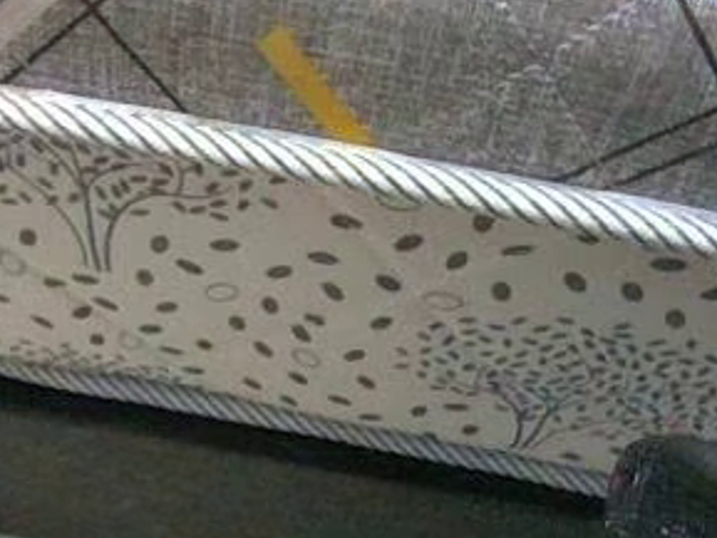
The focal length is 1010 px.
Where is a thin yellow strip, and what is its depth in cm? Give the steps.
Pixel: (281, 48)
Edges: (267, 32), (356, 142)
Size in pixels = √((356 − 267)² + (142 − 32)²) = 141 px
Real size ≈ 3.1 cm
Depth = focal length × real size ÷ size in pixels = 1010 × 3.1 ÷ 141 = 22.2 cm
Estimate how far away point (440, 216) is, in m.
0.237
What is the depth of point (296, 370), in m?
0.317
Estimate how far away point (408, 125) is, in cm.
22.2
